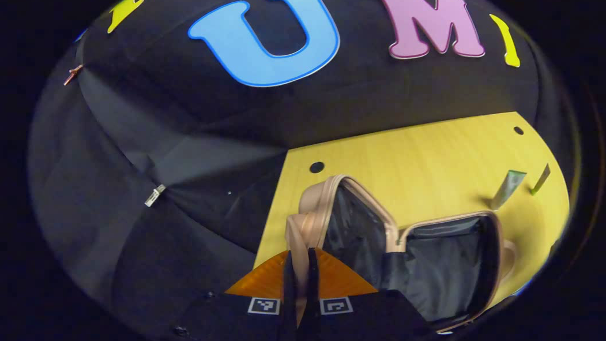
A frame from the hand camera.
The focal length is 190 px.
Which is closer to where the photo was taken from, the yellow wooden table at (x=429, y=152) or the point at (x=316, y=39)? Answer in a sentence.
Answer:
The point at (x=316, y=39) sits closer.
Based on this photo, what's the distance between the yellow wooden table at (x=429, y=152) and the point at (x=193, y=149)? Tell me briefly.
Answer:
Best guess: 81.2 cm.
Assess if the point at (x=193, y=149) is at a larger distance from the camera than the point at (x=315, y=278). Yes or no?
Answer:
yes
Checking: how far is the point at (x=361, y=142) from my camera right now? Tell me briefly.
Answer:
Close to 64.2 cm.
